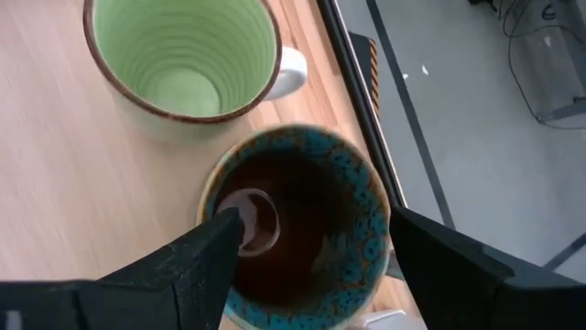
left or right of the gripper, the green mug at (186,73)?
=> left
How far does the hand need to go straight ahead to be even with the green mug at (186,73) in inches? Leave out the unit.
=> 5.6
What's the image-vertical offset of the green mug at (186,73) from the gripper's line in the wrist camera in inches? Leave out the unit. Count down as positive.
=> -1.7
